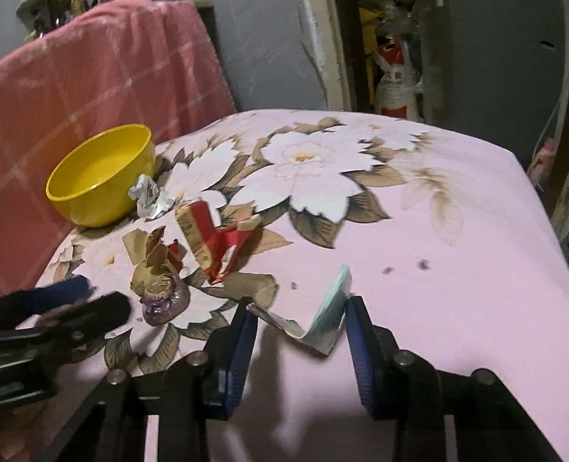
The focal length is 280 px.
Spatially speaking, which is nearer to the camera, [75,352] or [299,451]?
[299,451]

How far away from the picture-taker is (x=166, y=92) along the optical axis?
15.39 inches

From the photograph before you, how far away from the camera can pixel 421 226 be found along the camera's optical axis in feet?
0.456

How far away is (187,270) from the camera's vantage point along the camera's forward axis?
0.618 ft

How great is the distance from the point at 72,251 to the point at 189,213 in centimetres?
18.7

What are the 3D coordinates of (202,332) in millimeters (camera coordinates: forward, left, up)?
(143, 46, -56)

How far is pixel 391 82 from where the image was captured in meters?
1.211

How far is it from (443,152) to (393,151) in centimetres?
4.4

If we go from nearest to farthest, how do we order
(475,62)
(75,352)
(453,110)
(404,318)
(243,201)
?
1. (404,318)
2. (75,352)
3. (243,201)
4. (475,62)
5. (453,110)

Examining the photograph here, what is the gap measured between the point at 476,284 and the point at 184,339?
0.156 meters

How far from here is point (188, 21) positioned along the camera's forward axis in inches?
15.16

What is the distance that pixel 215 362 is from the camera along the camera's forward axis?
7.7 centimetres

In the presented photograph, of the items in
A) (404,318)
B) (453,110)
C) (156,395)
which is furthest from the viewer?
(453,110)

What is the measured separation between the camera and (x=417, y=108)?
1.281 m

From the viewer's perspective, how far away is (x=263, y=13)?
1.499 feet

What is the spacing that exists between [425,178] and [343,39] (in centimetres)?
55.1

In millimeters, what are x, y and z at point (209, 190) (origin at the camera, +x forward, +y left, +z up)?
(231, 64, 35)

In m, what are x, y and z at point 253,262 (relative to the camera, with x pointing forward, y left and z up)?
(0.171, 0.019, -0.019)

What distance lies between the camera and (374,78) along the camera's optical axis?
1239mm

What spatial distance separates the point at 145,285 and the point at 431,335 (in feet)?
0.572

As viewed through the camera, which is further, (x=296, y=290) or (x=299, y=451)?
(x=296, y=290)

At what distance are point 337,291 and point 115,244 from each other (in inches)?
8.49

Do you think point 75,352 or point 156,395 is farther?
point 75,352
